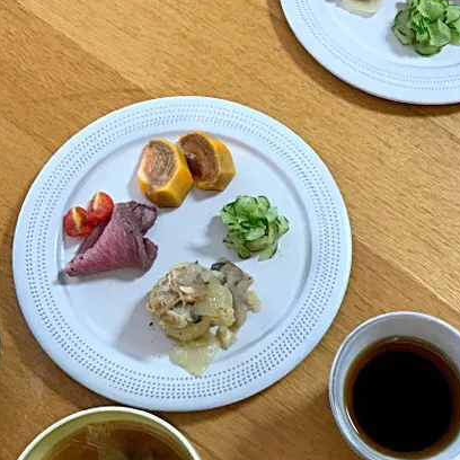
The image puts the round white plate @ column 183, row 233 at a depth of 782mm.
Measured from the camera, the point at column 157, row 169 is 783mm away.
Measured from the camera, the point at column 65, row 387 is 749mm away.
The z-distance from the camera to the point at column 327, row 263 is 769mm.
The image puts the point at column 107, row 317 at a depth of 758mm.
